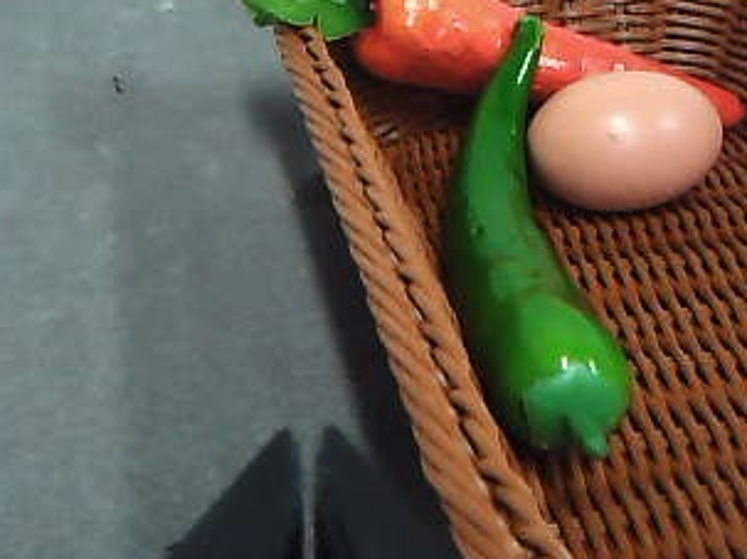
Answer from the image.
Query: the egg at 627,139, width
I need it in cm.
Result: 5.8 cm, roughly.
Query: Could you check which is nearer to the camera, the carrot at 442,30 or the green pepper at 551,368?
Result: The nearer one is the green pepper.
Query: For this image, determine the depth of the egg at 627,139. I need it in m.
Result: Close to 0.338 m.
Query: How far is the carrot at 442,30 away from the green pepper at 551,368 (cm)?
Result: Estimated: 14.8 cm.
